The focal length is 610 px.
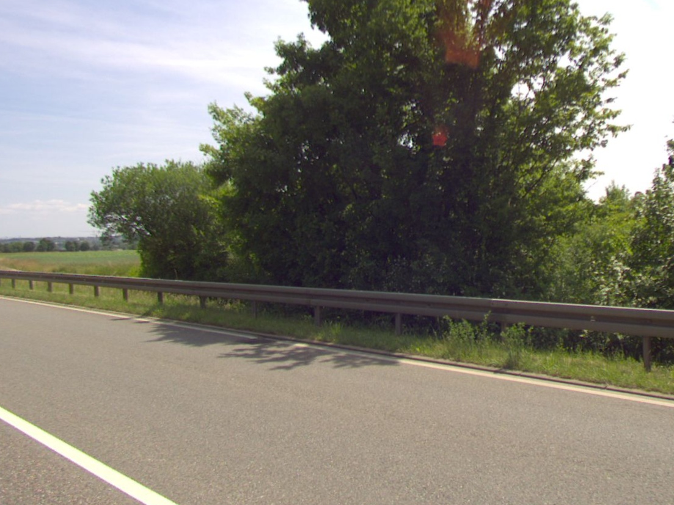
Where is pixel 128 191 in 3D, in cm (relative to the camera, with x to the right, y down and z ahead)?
(-1181, -344, 3645)

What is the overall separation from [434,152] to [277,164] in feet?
12.0

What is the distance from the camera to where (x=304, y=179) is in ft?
49.6

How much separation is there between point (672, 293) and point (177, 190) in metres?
30.5

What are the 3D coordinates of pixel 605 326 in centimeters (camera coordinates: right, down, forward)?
(324, 88, 710)

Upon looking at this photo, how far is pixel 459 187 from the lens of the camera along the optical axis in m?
12.2

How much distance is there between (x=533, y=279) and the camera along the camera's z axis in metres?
11.7

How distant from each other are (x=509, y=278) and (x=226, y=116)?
815 cm

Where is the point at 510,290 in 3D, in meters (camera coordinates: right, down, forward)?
(3.11, 0.66, 10.67)

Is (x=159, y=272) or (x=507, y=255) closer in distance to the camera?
(x=507, y=255)

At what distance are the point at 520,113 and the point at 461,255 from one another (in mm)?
3079

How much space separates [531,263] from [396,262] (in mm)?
4122

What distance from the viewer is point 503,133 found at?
12887 mm

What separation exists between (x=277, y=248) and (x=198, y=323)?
4760 mm

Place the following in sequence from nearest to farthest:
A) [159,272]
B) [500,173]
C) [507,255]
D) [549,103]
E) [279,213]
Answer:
[549,103] → [507,255] → [500,173] → [279,213] → [159,272]

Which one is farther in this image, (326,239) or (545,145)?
(326,239)

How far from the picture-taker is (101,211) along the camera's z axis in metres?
37.2

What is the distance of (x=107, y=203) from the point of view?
121ft

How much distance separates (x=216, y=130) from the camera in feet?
53.7

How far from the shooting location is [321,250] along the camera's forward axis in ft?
47.5

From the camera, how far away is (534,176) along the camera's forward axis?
13366 millimetres

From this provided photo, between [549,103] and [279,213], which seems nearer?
[549,103]

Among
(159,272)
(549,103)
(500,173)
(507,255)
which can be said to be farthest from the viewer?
(159,272)
